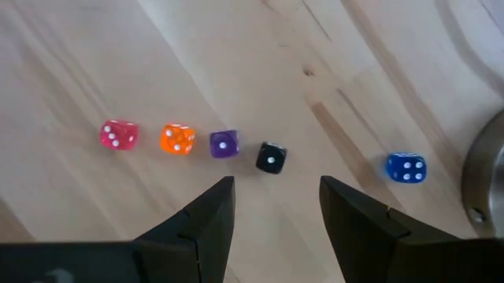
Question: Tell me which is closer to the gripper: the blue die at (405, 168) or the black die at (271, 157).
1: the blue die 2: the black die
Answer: 2: the black die

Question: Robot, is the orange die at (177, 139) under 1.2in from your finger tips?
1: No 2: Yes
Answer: 1: No

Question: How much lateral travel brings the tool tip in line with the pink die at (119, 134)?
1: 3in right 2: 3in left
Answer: 2: 3in left

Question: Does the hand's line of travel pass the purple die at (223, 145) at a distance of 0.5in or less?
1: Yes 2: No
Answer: 2: No

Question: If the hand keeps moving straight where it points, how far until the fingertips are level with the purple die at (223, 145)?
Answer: 1in

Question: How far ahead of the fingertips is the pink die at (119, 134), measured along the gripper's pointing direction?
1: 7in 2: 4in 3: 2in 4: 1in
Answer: 4: 1in

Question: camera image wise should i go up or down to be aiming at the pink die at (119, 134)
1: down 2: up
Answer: 2: up

